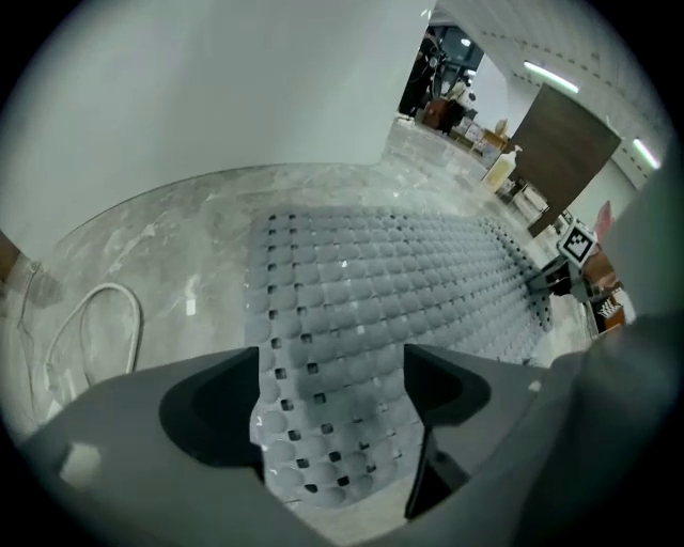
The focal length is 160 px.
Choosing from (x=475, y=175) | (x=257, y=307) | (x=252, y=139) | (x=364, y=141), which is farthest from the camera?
(x=475, y=175)

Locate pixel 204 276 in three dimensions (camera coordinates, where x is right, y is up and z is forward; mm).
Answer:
(-155, -7, 158)

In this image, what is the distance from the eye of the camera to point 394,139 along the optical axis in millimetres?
669

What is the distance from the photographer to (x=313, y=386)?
0.13 m

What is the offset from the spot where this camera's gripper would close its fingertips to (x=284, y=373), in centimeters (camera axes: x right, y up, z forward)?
(-5.5, -4.0, 1.7)

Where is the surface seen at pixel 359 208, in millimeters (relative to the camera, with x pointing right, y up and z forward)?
(38, 107, 267)

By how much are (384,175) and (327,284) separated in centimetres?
34.7

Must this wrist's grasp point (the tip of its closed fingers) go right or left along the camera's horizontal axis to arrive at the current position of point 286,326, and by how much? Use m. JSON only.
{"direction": "left", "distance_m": 0.058}

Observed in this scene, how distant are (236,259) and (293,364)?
13.7 cm

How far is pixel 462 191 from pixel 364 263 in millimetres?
572

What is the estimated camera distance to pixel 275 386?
0.392 feet

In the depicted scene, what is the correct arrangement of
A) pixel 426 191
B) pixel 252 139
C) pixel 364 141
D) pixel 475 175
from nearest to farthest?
1. pixel 252 139
2. pixel 364 141
3. pixel 426 191
4. pixel 475 175

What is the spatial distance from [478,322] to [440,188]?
16.52 inches

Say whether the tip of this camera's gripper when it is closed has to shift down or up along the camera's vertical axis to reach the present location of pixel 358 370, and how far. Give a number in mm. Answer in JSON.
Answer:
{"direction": "down", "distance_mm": 43}

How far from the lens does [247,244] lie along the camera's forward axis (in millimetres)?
191

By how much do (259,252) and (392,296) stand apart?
17.3 centimetres

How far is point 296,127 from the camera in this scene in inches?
9.96

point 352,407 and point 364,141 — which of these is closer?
point 352,407

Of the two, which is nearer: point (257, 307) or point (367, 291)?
point (257, 307)

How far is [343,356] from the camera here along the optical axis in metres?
0.14

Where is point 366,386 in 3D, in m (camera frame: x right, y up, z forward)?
(0.027, -0.110, 0.133)

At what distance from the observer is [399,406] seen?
12.5 centimetres

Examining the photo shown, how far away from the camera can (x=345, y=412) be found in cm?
11.7

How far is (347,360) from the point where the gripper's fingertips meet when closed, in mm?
48

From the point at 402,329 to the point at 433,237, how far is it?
0.19m

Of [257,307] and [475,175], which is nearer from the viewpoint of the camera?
[257,307]

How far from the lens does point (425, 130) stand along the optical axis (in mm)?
1538
